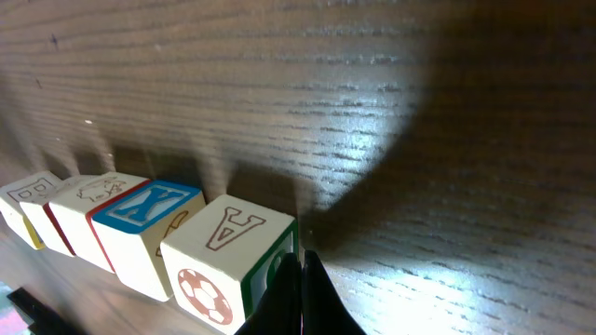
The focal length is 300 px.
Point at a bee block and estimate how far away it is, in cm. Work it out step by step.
Location: (81, 200)
Opposite edges: (75, 253), (107, 173)
Size in pixels = sqrt((107 - 75)^2 + (253 - 173)^2) = 86 px
Physical size: about 3.6 cm
Depth = focal length * physical size / size in pixels = 300 * 3.6 / 86 = 12.6 cm
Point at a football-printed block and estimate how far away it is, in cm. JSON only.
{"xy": [224, 251], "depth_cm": 8.5}
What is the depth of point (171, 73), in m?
0.10
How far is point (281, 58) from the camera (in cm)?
7.6
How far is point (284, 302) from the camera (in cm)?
6.4
